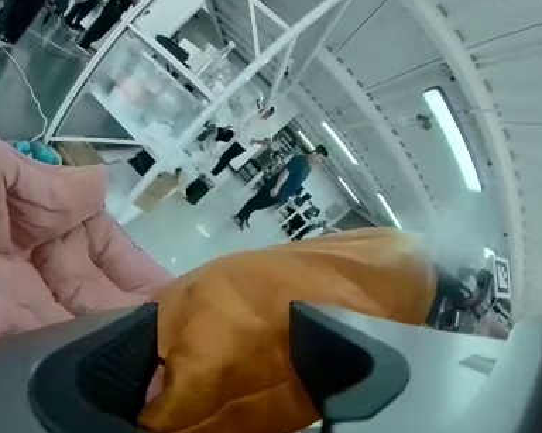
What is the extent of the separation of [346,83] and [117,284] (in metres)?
3.771

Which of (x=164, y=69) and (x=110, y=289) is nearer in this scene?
(x=110, y=289)

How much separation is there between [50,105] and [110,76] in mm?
648

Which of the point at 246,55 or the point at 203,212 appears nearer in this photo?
the point at 246,55

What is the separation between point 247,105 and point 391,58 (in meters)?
1.930

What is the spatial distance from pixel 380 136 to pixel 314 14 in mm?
3286

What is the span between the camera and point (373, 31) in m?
1.873

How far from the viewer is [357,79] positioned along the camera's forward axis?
293.9 cm

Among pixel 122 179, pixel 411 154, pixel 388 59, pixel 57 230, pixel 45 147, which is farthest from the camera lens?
pixel 411 154

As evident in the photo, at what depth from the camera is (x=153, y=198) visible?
1204 millimetres

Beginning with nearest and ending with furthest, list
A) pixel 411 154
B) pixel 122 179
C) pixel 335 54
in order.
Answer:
pixel 122 179, pixel 335 54, pixel 411 154

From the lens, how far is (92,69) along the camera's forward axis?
23.78 inches

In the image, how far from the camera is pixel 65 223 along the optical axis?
39.1 cm

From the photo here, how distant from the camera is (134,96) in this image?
78.0 centimetres

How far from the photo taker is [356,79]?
295.8cm

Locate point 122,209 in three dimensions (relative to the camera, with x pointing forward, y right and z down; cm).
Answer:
(82.8, -68.2, -2.7)

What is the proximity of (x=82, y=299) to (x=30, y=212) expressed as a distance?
27.4 centimetres

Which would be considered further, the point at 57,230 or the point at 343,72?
the point at 343,72

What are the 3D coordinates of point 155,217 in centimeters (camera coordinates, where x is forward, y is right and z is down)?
(162.9, -96.8, 2.0)

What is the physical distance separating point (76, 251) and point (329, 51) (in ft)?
12.571

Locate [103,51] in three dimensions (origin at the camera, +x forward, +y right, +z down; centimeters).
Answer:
(58.1, -68.6, -72.4)

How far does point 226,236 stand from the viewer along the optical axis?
2675 millimetres

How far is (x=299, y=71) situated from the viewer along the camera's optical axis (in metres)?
1.819
